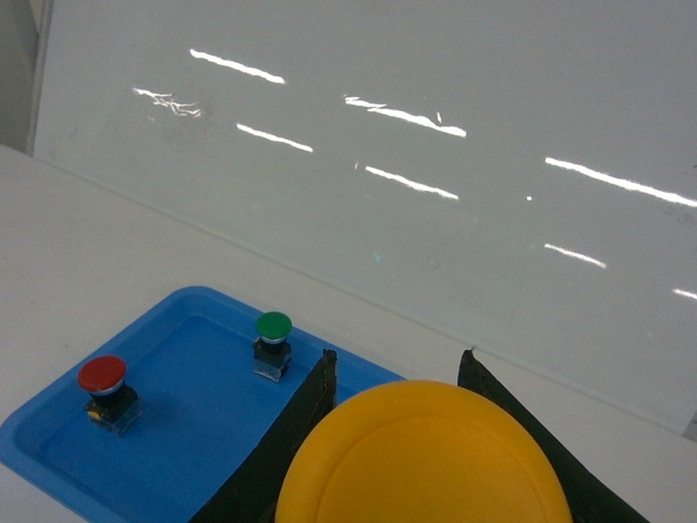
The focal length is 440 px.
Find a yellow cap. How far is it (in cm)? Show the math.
Position in the image: (412, 451)
Opposite edges: (298, 452), (541, 452)
Apparent size = 541 - 298 = 243 px
Real size ≈ 3.8 cm
Depth = focal length * real size / apparent size = 440 * 3.8 / 243 = 6.9 cm
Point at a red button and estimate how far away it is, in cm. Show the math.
Position in the image: (100, 376)
Opposite edges: (78, 374), (124, 374)
Apparent size = 124 - 78 = 46 px
Real size ≈ 3.8 cm
Depth = focal length * real size / apparent size = 440 * 3.8 / 46 = 36.3 cm
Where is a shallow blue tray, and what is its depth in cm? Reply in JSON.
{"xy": [209, 409], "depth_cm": 44.8}
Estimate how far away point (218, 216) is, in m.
0.703
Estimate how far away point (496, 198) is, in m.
0.565
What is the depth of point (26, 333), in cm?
49.4
